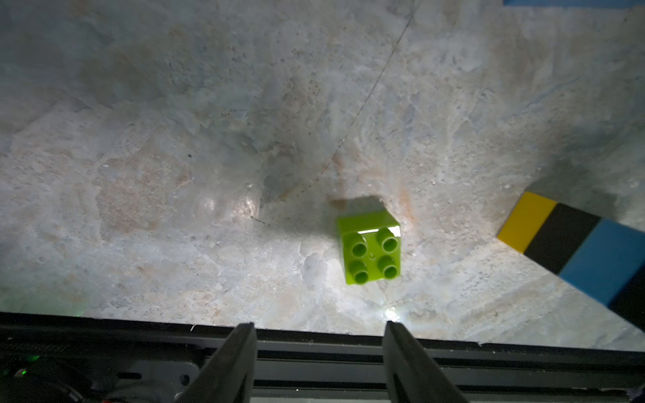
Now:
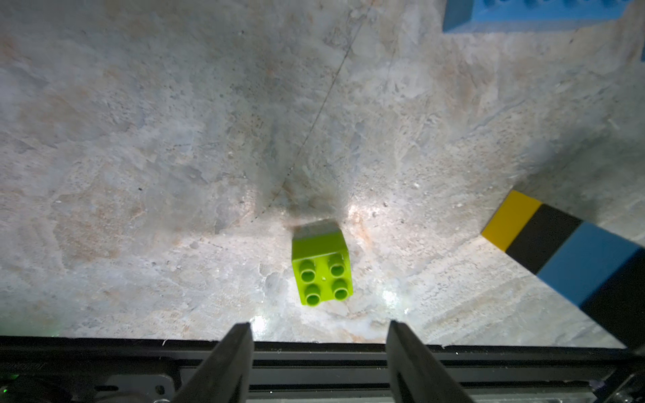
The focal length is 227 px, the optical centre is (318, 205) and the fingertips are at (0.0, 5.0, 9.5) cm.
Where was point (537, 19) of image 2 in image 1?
out of view
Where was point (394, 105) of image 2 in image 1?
[450, 78]
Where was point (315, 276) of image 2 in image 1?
[366, 251]
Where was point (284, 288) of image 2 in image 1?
[322, 271]
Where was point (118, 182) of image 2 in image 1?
[168, 148]
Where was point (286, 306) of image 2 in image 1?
[323, 291]
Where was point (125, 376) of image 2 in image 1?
[150, 362]
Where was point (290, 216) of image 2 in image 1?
[337, 192]
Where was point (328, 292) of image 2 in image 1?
[375, 271]
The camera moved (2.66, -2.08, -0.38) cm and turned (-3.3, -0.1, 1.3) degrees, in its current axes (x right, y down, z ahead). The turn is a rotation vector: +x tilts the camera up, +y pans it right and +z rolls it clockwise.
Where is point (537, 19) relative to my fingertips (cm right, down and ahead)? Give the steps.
Same point in image 1: out of view, so can't triangulate
Depth by eye ~ 8.8 cm
Right of the camera ~ 8.6 cm
Down from the camera ~ -6.8 cm
From the fingertips = (right, down, depth) - fingertips = (8.6, -6.8, 8.8) - (0.0, 5.0, 9.5) = (8.6, -11.8, -0.7) cm
Between the fingers? no
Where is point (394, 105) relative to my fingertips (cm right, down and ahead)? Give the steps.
Same point in image 1: (450, 78)
Lens distortion: small
Without the rotation = (450, 78) rotated by (3.3, 0.1, -1.3) degrees = (452, 57)
Parallax in x = 452 - 394 = 58 px
Pixels from centre = 452 - 318 = 134 px
Depth = (focal length * move right - pixels from centre * move ahead) / parallax = (227 * 2.66 - 134 * (-0.38)) / 58 = (603.82 - (-50.92)) / 58 = 654.74 / 58 = 11.3 cm
Right of the camera ~ 3.8 cm
Down from the camera ~ -4.7 cm
From the fingertips = (right, down, depth) - fingertips = (3.8, -4.7, 11.3) - (0.0, 5.0, 9.5) = (3.8, -9.7, 1.8) cm
Between the fingers? no
